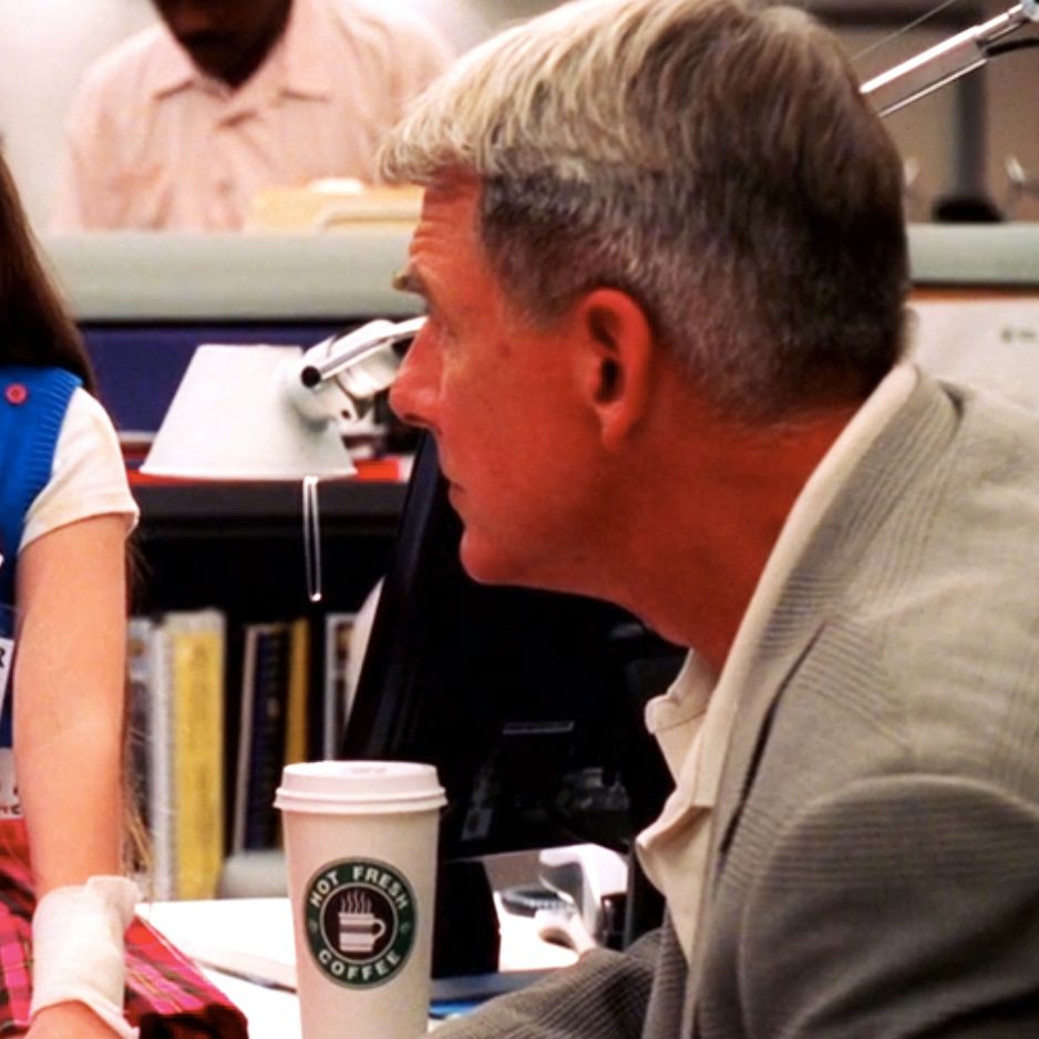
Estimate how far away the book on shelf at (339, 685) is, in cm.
385.8
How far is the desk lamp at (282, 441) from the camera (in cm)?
287.8
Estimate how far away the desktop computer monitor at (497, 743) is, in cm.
270.4
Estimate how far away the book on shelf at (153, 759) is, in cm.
379.0
